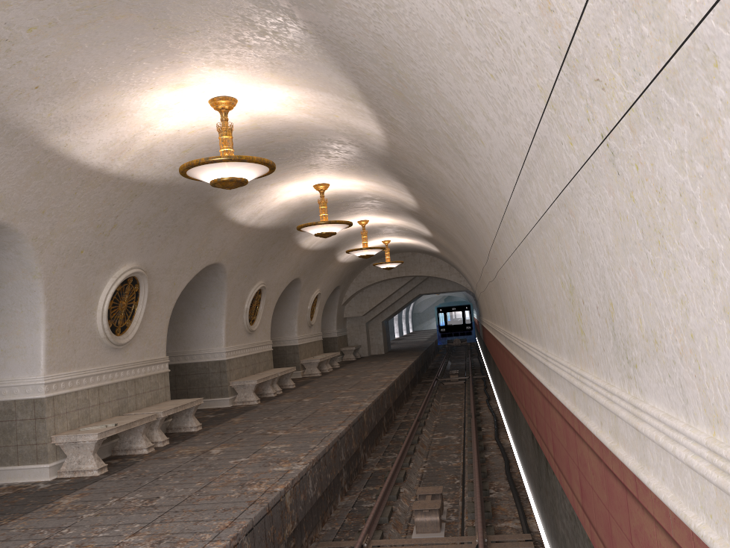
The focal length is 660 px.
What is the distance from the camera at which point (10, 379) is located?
26.1ft

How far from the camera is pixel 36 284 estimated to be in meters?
7.70

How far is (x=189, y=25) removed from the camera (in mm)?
5240

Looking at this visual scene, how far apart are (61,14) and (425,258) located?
848 inches

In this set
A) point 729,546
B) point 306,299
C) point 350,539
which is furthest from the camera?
point 306,299

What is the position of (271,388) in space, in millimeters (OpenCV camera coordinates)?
(-2138, 2605, 15058)

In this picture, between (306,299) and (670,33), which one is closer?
(670,33)

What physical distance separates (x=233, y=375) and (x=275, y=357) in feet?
18.7

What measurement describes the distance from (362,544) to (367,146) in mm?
4692

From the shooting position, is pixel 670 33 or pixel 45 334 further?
pixel 45 334

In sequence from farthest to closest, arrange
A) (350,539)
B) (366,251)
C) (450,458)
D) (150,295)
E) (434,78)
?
(366,251), (450,458), (150,295), (350,539), (434,78)

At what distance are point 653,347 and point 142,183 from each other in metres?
7.55

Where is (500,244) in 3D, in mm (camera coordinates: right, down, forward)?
(1227, -266, 5974)

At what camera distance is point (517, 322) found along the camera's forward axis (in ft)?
22.2

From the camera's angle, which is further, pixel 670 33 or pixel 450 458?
pixel 450 458

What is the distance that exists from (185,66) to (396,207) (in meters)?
8.00

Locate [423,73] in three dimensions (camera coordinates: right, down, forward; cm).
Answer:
(35, -120, 395)

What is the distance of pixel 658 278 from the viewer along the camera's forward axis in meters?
1.65

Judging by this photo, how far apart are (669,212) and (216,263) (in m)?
11.6

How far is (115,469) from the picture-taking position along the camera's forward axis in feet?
26.8

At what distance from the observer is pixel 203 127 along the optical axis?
25.4 ft

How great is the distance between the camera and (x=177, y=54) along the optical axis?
5808 mm

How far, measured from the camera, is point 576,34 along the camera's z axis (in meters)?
1.61
